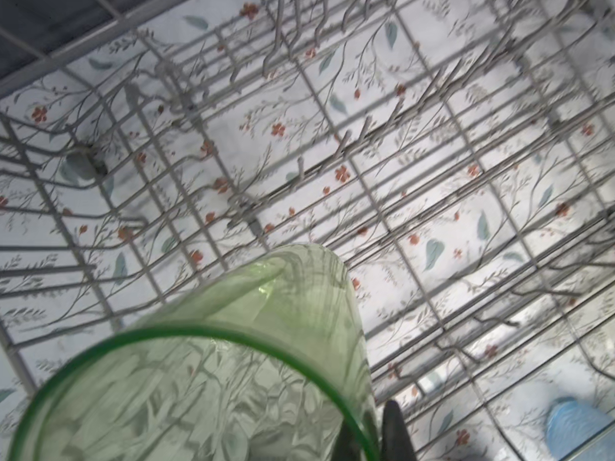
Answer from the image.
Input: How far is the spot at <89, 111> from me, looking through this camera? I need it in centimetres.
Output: approx. 39.8 cm
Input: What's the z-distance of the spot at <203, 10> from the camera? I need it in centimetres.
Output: approx. 38.8 cm
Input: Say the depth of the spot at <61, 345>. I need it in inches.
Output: approx. 15.4 in
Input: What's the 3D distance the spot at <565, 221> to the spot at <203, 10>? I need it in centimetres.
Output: approx. 44.8 cm
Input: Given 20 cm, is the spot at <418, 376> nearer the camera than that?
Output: no
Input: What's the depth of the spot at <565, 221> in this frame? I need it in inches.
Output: approx. 12.7 in
